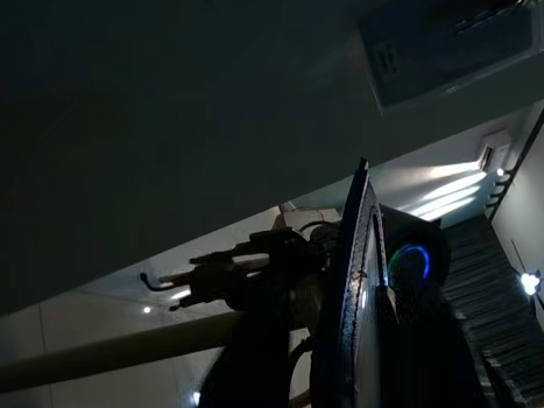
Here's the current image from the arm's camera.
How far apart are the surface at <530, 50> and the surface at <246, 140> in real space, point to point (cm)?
17.1 cm or so.
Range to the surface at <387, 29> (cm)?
23.2 cm from the camera.
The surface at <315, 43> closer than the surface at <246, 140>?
Yes.
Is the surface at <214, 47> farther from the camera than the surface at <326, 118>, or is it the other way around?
My answer is the surface at <326, 118>.
